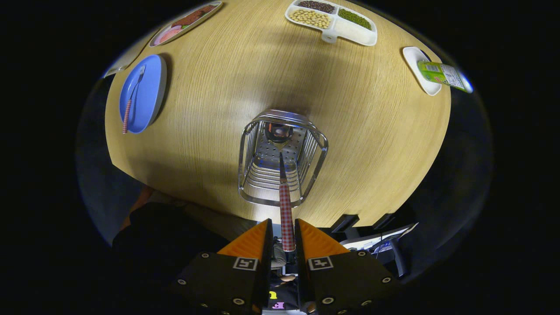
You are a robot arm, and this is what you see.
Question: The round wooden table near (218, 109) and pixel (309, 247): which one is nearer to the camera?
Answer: pixel (309, 247)

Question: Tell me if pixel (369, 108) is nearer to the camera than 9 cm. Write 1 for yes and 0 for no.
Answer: 0

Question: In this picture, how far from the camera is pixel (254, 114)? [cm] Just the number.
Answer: 19.8

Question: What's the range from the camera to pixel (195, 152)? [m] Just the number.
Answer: 0.236

